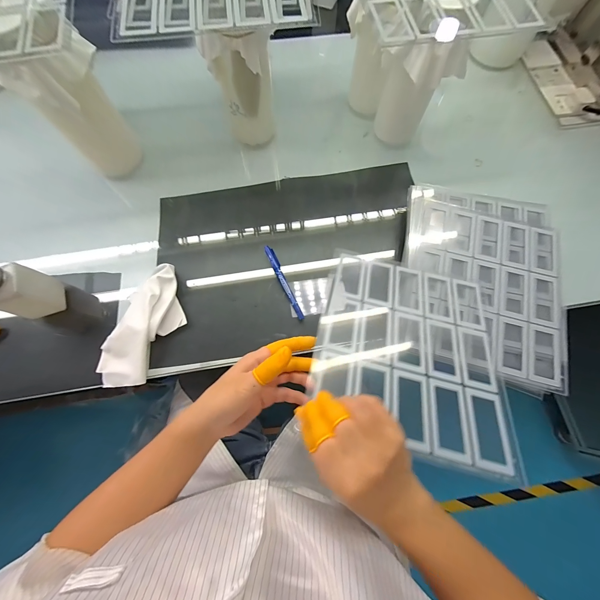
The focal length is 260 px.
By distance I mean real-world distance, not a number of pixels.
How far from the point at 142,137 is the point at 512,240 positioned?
70.8cm

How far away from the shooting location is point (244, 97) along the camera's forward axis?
1.542ft

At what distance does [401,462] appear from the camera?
0.737 ft

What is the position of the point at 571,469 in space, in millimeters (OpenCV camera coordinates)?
(1085, 675, 1033)

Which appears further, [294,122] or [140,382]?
[294,122]

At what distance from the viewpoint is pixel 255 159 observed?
604 millimetres

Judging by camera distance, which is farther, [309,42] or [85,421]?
[85,421]

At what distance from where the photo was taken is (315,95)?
88.3 centimetres

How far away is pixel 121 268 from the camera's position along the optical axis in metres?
1.17

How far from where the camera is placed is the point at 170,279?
0.43 meters

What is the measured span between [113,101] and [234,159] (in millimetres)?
278

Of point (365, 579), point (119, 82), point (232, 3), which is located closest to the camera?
point (365, 579)

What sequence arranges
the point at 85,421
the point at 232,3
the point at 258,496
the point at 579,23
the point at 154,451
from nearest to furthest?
1. the point at 258,496
2. the point at 154,451
3. the point at 232,3
4. the point at 579,23
5. the point at 85,421

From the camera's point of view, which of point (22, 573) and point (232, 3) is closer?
point (22, 573)

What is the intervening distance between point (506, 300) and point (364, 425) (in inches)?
12.89

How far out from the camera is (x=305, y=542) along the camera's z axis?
22.0 centimetres

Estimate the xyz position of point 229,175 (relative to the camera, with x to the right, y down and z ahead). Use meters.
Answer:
(-0.188, -0.334, 0.711)

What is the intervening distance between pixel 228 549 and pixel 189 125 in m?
0.72

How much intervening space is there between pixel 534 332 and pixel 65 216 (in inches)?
58.84

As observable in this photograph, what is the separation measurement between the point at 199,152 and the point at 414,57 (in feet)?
1.58

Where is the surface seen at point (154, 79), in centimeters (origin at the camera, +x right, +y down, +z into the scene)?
(-27.0, -40.9, 49.3)

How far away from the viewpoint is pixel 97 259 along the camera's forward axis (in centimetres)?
109.1

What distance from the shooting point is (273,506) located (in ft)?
0.82
